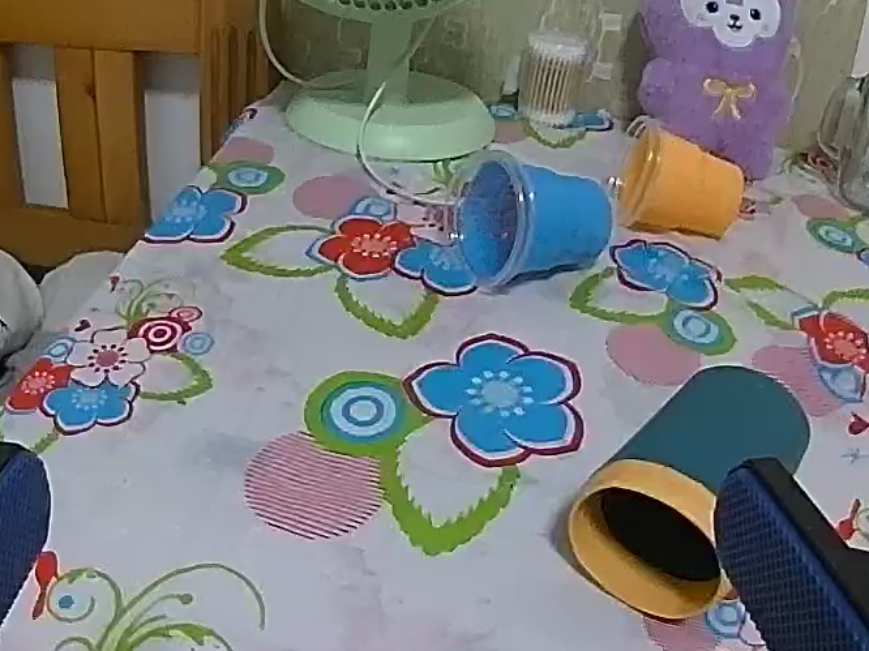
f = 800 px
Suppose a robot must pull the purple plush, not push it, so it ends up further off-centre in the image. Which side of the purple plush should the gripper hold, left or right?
right
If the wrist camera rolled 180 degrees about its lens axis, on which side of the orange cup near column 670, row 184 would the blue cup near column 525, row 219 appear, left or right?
right
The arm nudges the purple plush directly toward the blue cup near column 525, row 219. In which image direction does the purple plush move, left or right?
left
